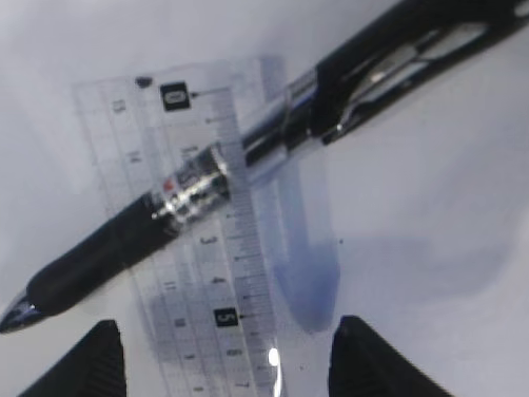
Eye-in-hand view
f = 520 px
Operator: If the image were rotated 180 degrees, which side of the ruler at [203, 298] would the pen at [431, 31] be on, right or left?
Robot: Left.
Operator: To correct an aim that landed on the ruler at [203, 298] when the pen at [431, 31] was the target, which way in the image should it move, left or right?
Robot: Right.
